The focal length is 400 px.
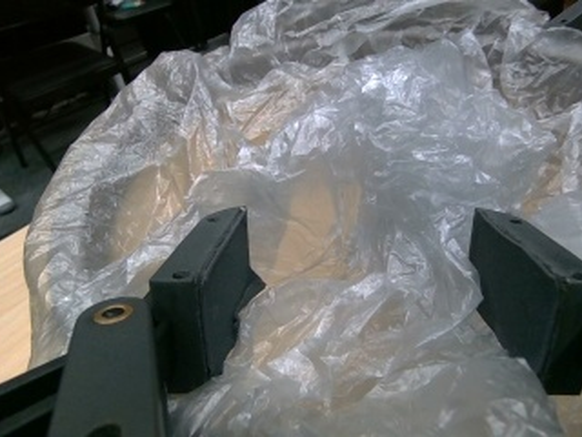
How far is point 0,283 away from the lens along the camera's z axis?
1.500 feet

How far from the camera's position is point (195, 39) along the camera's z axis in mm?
2738

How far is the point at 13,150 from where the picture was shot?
1989 mm

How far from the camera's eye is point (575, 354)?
6.5 cm

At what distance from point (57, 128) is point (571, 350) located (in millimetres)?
2370

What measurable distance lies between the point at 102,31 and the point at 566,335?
198.8 cm

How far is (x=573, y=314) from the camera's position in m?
0.06

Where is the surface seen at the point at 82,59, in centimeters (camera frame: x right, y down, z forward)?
(-80.1, -61.7, 160.1)

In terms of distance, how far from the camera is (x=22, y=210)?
1.63m

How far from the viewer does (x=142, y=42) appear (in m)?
2.52

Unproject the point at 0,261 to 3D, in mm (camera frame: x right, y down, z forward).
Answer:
(-332, 49, 484)

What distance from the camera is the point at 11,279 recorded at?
0.46 m

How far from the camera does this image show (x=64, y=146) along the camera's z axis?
6.299 feet

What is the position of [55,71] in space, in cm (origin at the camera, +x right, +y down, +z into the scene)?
(-85.8, -53.7, 152.4)

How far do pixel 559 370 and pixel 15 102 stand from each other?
1.75m
